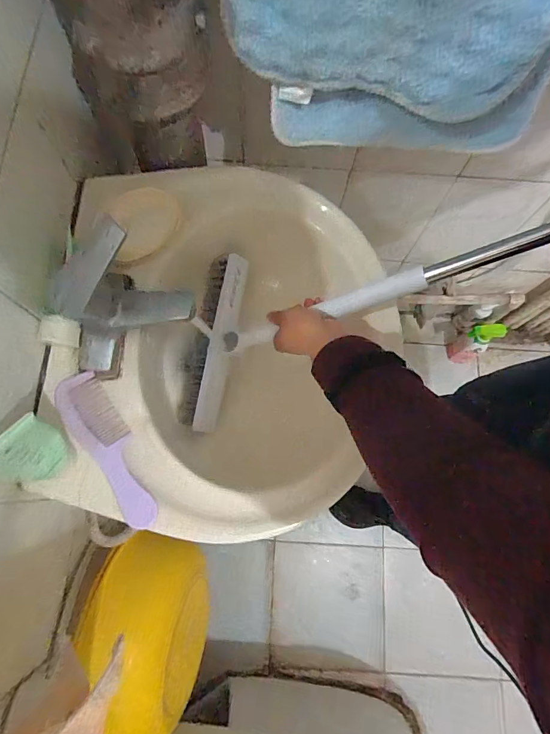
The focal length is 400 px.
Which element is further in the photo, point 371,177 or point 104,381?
point 371,177

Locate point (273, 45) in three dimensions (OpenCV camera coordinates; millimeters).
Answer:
(-2, -326, 417)

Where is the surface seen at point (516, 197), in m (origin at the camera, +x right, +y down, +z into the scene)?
(0.464, -0.325, 0.792)

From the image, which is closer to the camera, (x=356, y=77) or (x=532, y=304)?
(x=356, y=77)

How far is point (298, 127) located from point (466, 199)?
1.447 ft

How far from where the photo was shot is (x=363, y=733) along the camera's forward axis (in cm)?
99.5

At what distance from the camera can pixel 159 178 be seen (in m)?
0.544

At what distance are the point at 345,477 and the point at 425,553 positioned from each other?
0.216 metres

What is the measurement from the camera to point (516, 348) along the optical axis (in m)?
1.248

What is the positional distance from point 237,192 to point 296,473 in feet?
1.319

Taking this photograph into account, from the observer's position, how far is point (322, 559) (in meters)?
1.129

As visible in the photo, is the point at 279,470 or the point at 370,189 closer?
the point at 279,470

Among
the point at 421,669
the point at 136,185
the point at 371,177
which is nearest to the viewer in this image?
the point at 136,185

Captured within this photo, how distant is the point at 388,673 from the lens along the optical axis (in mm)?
1051

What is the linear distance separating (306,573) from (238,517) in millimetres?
800

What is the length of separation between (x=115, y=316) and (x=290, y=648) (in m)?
1.039

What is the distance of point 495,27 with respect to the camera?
39.0 cm

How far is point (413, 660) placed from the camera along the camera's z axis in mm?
1052

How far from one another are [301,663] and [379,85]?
124.9 cm

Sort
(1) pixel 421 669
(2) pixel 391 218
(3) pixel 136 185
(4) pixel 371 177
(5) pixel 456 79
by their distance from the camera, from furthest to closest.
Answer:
1. (1) pixel 421 669
2. (2) pixel 391 218
3. (4) pixel 371 177
4. (3) pixel 136 185
5. (5) pixel 456 79

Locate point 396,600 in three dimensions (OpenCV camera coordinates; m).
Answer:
(0.335, 0.645, 1.112)

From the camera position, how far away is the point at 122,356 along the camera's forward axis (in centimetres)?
48.9

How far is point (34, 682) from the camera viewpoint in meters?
0.464
